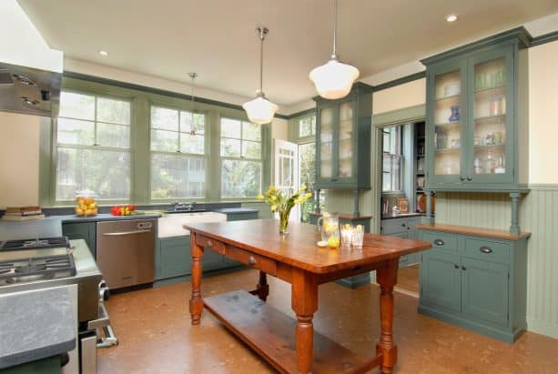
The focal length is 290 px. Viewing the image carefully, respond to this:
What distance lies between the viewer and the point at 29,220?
110 inches

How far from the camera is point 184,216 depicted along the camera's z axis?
4.13 meters

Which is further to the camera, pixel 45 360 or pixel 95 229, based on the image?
pixel 95 229

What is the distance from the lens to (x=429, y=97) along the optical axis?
3.17 m

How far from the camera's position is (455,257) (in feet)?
9.43

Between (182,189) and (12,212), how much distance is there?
80.7 inches

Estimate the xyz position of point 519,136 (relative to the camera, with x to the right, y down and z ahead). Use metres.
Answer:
(2.12, -0.45, 2.61)

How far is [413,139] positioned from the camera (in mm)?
5336

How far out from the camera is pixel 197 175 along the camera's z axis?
15.7 ft

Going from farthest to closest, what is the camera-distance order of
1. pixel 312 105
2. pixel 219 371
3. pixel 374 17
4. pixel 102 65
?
pixel 312 105 → pixel 102 65 → pixel 374 17 → pixel 219 371

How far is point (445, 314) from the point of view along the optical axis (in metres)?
2.94

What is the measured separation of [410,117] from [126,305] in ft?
13.1

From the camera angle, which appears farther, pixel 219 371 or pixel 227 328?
pixel 227 328

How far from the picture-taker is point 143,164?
167 inches

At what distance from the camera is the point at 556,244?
2629mm

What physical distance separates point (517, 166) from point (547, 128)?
1.71 ft

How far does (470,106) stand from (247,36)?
7.65 feet

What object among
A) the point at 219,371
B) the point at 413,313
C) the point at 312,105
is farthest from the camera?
the point at 312,105

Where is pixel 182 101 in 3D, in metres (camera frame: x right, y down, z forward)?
(-1.51, -1.33, 4.60)

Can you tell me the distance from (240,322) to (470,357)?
6.06ft

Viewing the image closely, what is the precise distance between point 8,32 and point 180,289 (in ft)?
10.7

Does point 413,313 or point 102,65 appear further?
point 102,65

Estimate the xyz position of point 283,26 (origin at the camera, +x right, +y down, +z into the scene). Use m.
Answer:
(0.04, -1.55, 2.85)
